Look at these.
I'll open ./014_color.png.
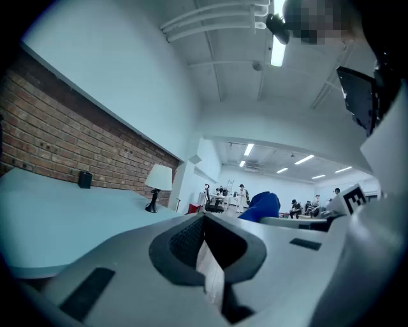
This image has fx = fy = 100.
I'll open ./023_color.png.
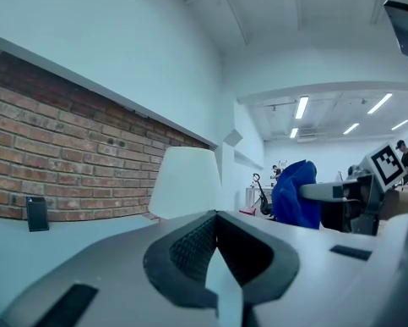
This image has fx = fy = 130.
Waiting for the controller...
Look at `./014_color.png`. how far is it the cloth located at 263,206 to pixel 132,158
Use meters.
1.31 m.
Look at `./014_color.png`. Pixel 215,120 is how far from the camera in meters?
2.21 m.
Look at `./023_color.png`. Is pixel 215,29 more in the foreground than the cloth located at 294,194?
No.
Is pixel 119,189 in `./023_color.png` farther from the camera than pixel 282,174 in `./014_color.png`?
No.
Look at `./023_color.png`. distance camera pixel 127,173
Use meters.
0.77 m.
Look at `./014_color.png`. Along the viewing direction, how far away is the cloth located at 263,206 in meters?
0.13 m.
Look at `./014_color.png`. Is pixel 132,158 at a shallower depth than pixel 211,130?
Yes.
